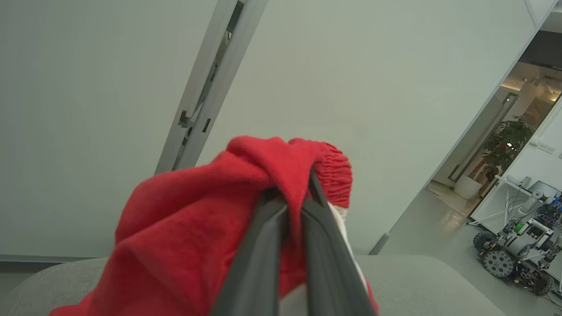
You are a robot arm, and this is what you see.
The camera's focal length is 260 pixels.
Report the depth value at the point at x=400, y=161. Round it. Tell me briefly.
95cm or so.
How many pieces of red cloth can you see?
There is one piece of red cloth.
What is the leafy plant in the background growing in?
The leafy plant is in a white pot.
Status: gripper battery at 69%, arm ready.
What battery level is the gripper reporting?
The gripper battery is at 69%.
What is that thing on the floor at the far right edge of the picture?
A wheeled robot
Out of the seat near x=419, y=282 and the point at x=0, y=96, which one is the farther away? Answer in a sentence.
The seat near x=419, y=282 is deeper.
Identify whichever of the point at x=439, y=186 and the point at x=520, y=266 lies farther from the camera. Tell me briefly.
The point at x=439, y=186, by depth.
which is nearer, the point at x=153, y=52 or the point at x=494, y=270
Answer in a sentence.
The point at x=153, y=52 is nearer.
